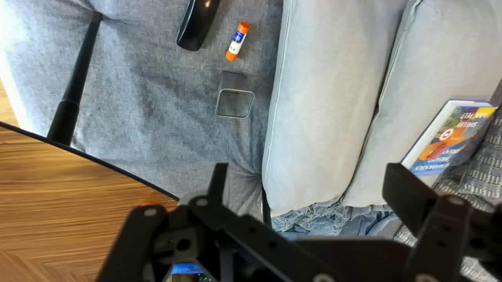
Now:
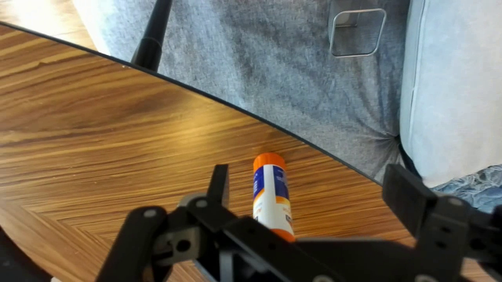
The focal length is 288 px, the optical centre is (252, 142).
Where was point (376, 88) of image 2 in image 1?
[249, 139]
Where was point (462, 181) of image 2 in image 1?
[300, 211]
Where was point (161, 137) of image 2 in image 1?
[79, 189]
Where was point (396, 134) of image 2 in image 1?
[261, 173]
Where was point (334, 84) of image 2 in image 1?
[218, 132]
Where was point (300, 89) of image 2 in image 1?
[191, 131]
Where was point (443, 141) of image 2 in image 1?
[284, 185]
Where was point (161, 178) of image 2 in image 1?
[72, 213]
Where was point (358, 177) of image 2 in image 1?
hidden
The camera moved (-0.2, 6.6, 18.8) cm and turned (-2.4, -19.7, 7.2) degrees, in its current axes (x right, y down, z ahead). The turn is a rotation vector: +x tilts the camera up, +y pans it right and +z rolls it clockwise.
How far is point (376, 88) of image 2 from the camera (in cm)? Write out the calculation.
In image 1: (249, 139)
Lens distortion: small
With the camera's turn undone = (249, 139) rotated by (2.4, 19.7, -7.2) degrees = (350, 120)
Shift in y = 120 − 88 = 32 px
Pixels from centre = 120 − 142 = -22 px
Depth = (focal length × move down − pixels from centre × move ahead) ÷ shift = (288 × 6.6 − (-22) × 18.8) ÷ 32 = (1900.8 − (-413.6)) ÷ 32 = 2314.4 ÷ 32 = 72.3 cm
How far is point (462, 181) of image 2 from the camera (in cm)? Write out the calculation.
In image 1: (300, 211)
Lens distortion: small
With the camera's turn undone = (300, 211) rotated by (2.4, 19.7, -7.2) degrees = (421, 193)
Shift in x = 421 − 462 = -41 px
Pixels from centre = 421 − 252 = 169 px
Depth = (focal length × move right − pixels from centre × move ahead) ÷ shift = (288 × (-0.2) − 169 × 18.8) ÷ (-41) = (-57.6 − 3177.2) ÷ (-41) = -3234.8 ÷ (-41) = 78.9 cm
